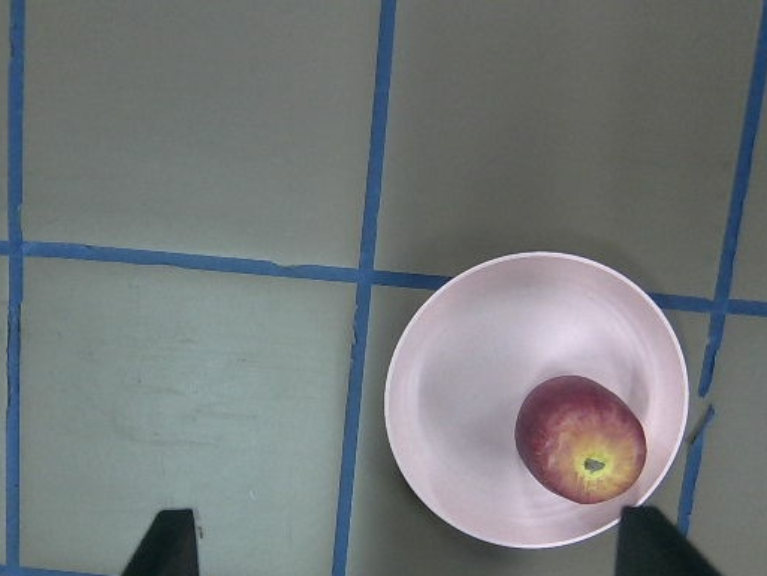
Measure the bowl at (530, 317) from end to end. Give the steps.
Real size ≈ 19.7 cm
Edge pixels: (384, 399), (688, 399)
Size in the image = 688 - 384 = 304 px
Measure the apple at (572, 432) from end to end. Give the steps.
Real size ≈ 8.2 cm
Edge pixels: (531, 391), (627, 487)
Size in the image = sqrt((627 - 531)^2 + (487 - 391)^2) = 136 px
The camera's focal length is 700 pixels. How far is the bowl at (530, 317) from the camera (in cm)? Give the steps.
Depth = focal length * real size / size in the image = 700 * 19.7 / 304 = 45.4 cm
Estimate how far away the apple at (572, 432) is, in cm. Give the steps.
Depth = focal length * real size / size in the image = 700 * 8.2 / 136 = 42.2 cm
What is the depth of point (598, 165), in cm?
45.6
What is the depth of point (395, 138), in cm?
45.6
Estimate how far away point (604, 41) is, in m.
0.443
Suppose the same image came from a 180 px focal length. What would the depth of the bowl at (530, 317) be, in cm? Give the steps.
Depth = focal length * real size / size in the image = 180 * 19.7 / 304 = 11.7 cm
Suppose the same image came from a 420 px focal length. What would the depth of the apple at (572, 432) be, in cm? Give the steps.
Depth = focal length * real size / size in the image = 420 * 8.2 / 136 = 25.3 cm
